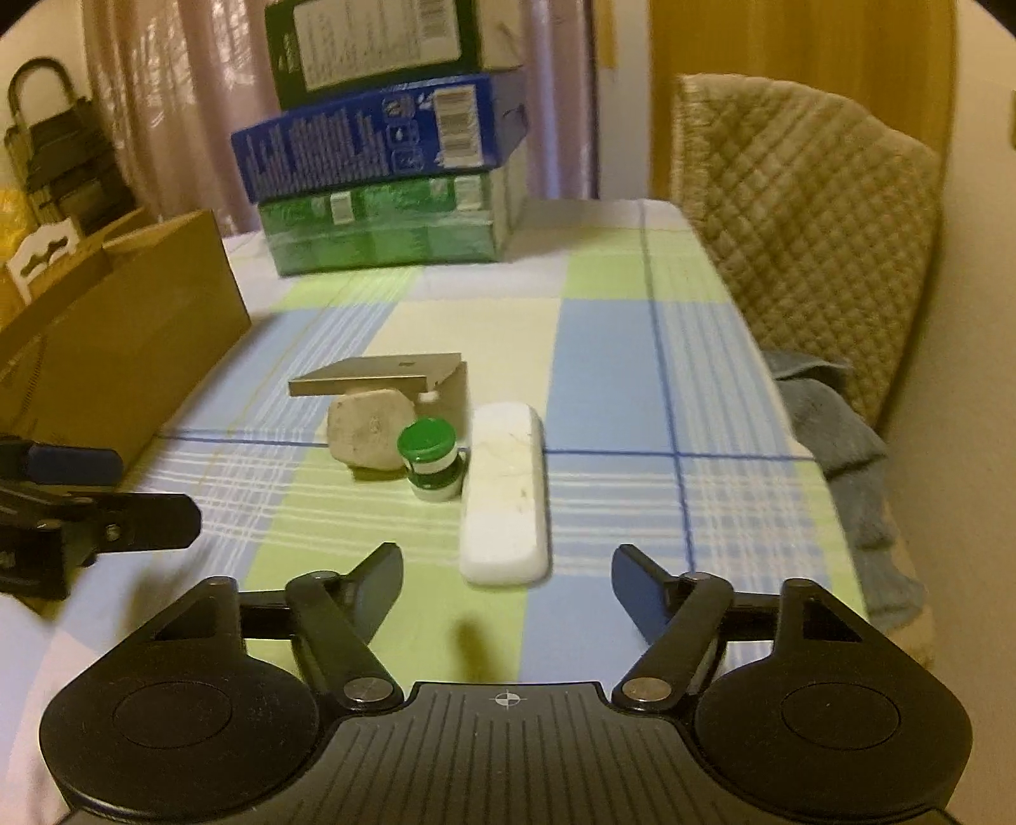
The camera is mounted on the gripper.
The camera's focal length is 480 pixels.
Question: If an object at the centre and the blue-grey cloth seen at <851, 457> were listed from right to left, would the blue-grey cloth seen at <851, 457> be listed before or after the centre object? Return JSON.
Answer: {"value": "before"}

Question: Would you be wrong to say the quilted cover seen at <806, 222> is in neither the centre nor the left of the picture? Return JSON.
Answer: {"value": "no"}

